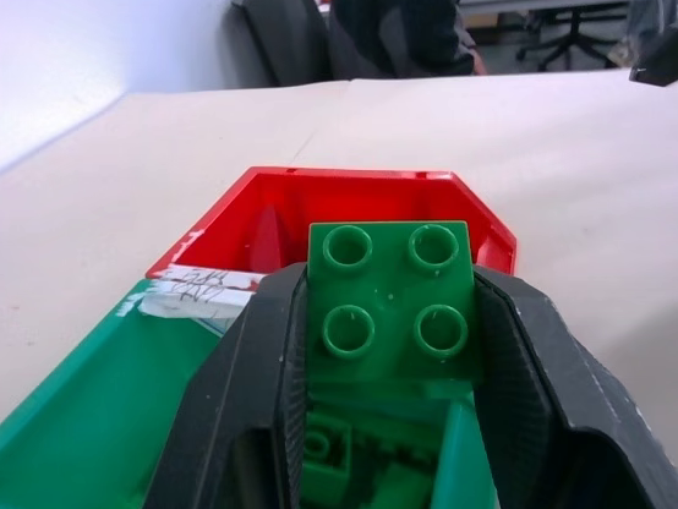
How far off is the surface at (213,257) from the surface at (395,180)? Answer: 4.3in
Which is at a greater distance from the camera, the surface at (395,180) or the surface at (246,7)? Answer: The surface at (246,7)
From where the camera is, is the surface at (213,257) the more distant one compared to the surface at (262,52)? Reply YES or NO. Answer: NO
Need the closer of the surface at (364,304) and the surface at (293,197) to the camera. Answer: The surface at (364,304)
So how far away from us is the surface at (572,233) in this picture? Answer: 13.2in
